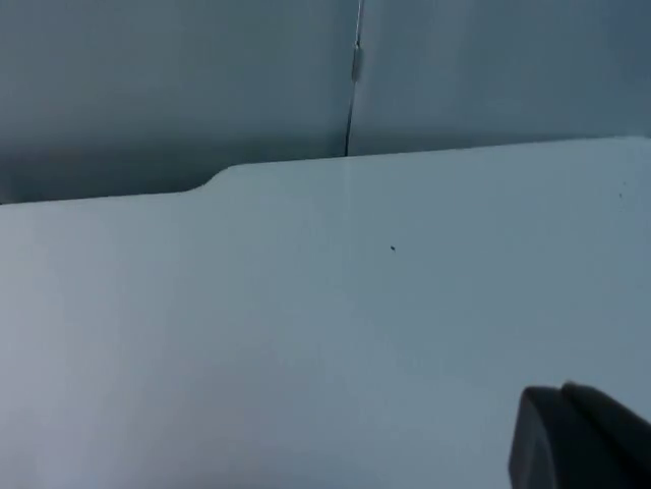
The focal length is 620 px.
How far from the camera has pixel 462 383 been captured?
569 millimetres

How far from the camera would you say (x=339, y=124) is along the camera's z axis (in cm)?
66.6

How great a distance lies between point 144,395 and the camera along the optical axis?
1.828ft

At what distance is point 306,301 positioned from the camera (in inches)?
23.78

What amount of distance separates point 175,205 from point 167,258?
0.063 m

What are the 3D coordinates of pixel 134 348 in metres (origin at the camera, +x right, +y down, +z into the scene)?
(-0.176, 0.080, 0.578)

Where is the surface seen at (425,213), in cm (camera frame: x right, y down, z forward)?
(10.7, -5.2, 65.3)

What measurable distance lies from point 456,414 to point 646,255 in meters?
0.266

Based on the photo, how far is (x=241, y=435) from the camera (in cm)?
54.3

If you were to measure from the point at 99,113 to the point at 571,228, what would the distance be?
0.494 m

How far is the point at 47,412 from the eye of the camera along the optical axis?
0.549m

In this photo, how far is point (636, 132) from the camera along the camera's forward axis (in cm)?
70.2

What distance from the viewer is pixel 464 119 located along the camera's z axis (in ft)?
2.191

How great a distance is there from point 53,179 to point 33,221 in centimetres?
8.9

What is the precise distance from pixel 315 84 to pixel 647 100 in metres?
0.348

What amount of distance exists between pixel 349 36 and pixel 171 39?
155mm

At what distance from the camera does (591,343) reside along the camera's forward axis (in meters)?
0.589

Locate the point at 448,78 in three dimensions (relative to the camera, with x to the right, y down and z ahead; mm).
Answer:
(121, -179, 610)

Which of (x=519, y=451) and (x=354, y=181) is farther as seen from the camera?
(x=354, y=181)

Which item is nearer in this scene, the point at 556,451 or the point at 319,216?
the point at 556,451

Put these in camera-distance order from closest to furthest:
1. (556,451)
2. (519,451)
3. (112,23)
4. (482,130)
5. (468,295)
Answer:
(556,451) → (519,451) → (112,23) → (468,295) → (482,130)

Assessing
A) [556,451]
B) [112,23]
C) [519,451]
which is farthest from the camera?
[112,23]

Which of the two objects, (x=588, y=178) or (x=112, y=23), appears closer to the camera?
(x=112, y=23)
